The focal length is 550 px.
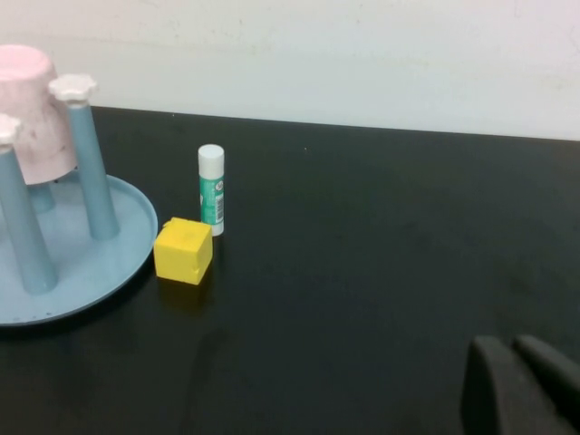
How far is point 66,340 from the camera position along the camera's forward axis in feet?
1.106

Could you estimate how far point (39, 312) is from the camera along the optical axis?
1.140ft

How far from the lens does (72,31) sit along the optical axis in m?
0.516

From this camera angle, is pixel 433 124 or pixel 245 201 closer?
pixel 245 201

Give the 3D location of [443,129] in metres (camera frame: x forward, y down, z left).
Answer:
(0.576, -0.100, -0.169)

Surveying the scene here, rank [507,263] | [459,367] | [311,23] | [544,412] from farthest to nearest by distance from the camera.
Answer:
[311,23] > [507,263] > [459,367] > [544,412]

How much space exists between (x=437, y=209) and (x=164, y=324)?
25.1cm

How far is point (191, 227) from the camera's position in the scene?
38.5 cm

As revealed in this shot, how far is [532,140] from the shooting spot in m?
0.573

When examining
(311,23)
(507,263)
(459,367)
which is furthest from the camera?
(311,23)

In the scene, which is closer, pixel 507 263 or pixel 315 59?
pixel 507 263

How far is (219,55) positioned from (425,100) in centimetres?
21.0

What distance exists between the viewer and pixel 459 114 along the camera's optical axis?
56.6 cm

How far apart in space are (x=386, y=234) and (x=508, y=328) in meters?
0.114

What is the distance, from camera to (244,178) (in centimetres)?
48.1

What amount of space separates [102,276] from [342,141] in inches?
10.73

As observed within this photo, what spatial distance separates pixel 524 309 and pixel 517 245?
70mm

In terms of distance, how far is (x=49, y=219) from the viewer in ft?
1.360

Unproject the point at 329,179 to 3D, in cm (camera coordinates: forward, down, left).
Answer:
(49.0, -4.0, -4.2)

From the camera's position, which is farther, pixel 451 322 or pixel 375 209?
pixel 375 209

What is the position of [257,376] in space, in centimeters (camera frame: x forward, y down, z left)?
(32.9, 9.2, 1.5)

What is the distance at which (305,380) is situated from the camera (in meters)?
0.330

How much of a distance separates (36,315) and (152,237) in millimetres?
95
